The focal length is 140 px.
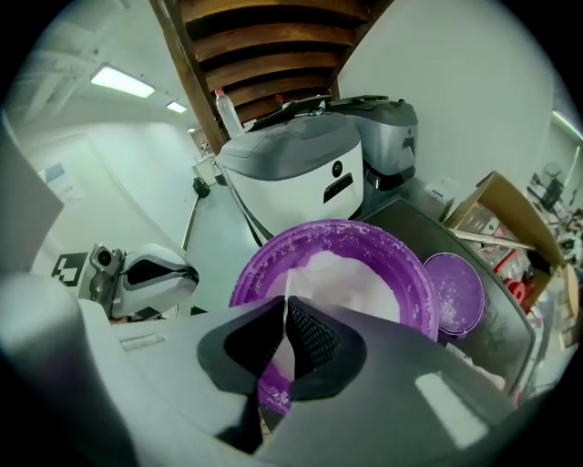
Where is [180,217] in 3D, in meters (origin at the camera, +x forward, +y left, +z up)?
(2.343, 2.167, 0.234)

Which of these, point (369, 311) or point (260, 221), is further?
point (260, 221)

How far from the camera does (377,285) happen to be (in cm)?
13.5

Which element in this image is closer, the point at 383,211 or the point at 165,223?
the point at 383,211

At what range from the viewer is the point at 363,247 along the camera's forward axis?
5.42 inches

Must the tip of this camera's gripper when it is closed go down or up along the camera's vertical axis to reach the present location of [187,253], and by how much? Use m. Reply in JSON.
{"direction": "down", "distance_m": 0.353}

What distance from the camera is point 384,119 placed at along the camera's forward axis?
1.635 feet

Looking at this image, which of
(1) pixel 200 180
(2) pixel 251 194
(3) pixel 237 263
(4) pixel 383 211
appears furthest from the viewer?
(1) pixel 200 180

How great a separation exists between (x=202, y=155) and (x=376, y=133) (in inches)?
197.15

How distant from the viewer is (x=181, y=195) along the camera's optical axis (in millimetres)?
2566

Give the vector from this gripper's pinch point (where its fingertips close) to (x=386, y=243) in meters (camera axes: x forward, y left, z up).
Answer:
(0.004, -0.096, 0.040)

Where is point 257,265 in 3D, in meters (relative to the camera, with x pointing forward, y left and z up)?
(0.135, 0.032, -0.037)

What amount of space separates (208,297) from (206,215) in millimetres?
1825

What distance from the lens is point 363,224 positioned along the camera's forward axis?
0.125 metres

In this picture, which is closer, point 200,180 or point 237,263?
point 237,263

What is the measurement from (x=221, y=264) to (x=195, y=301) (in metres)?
0.580

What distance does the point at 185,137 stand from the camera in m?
3.212

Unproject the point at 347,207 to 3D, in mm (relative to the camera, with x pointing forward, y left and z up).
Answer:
(525, -233, 87)

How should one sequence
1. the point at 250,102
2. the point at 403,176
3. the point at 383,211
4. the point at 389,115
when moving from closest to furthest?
1. the point at 383,211
2. the point at 389,115
3. the point at 403,176
4. the point at 250,102

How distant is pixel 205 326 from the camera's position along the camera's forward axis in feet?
0.166

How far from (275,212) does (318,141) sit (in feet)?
0.787

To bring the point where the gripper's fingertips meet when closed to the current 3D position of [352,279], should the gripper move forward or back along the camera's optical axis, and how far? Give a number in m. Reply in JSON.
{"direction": "forward", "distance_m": 0.048}

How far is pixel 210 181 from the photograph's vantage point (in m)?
3.797

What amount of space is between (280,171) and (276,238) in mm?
244

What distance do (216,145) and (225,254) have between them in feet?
4.304

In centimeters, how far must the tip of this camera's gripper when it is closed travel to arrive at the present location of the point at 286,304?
1.0

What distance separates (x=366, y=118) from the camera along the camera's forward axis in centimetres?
54.5
